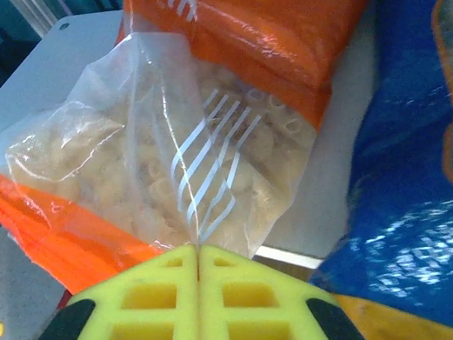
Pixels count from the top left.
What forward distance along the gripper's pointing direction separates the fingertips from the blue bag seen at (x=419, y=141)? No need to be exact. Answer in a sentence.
In the pointing direction, the distance still to close between the jaws and the blue bag seen at (x=419, y=141) is 4 cm.
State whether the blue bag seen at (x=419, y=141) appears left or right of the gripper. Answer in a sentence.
With the gripper as reference, the blue bag seen at (x=419, y=141) sits to the right.
